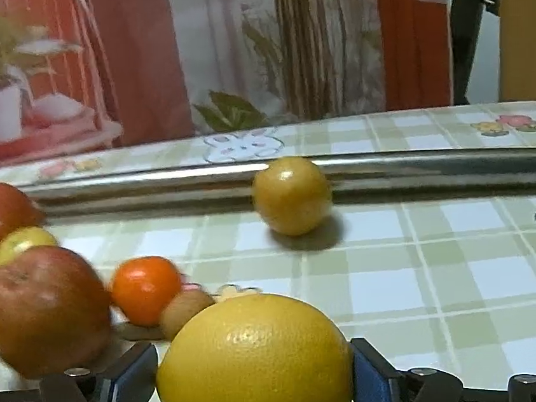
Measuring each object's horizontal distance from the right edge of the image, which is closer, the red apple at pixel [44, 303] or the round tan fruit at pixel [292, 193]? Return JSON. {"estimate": "the round tan fruit"}
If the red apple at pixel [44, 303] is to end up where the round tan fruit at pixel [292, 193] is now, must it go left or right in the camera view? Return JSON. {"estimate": "right"}
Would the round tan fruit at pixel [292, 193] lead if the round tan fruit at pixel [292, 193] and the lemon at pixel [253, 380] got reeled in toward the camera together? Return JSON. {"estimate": "no"}
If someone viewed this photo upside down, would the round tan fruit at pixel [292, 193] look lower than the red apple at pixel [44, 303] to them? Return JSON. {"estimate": "yes"}
